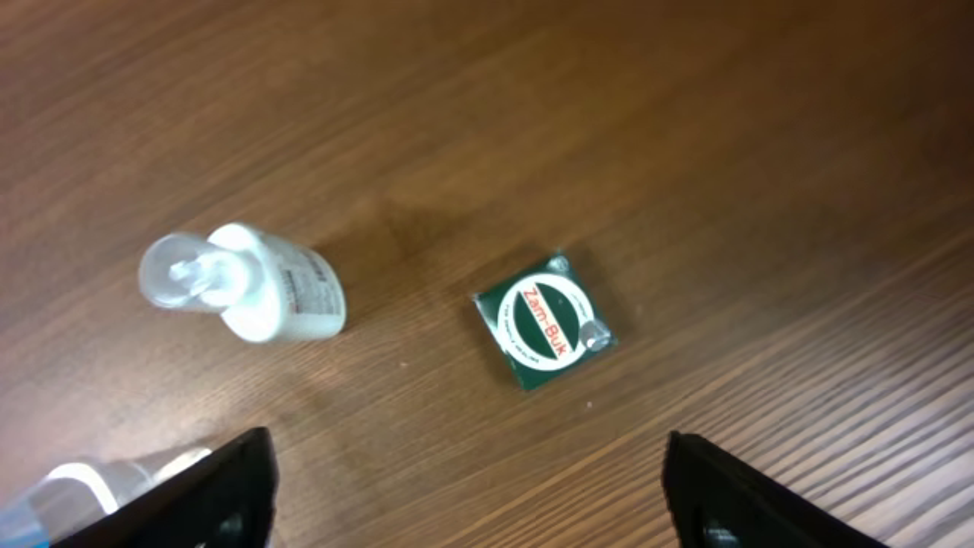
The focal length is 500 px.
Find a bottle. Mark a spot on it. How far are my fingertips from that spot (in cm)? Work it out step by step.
Where the fingertips would meet: pixel (481, 453), depth ≈ 9.5 cm
Bottle: pixel (238, 274), depth ≈ 21.7 cm
Forward = object depth - fingertip depth = 21.7 - 9.5 = 12.2 cm
Right of the fingertips ≈ -10.7 cm
Down from the fingertips ≈ -3.4 cm
Distance = √(forward² + right² + down²) = √(12.2² + (-10.7)² + (-3.4)²) = 16.6 cm
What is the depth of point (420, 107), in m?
0.337
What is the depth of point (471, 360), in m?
0.314
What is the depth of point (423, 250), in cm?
32.5
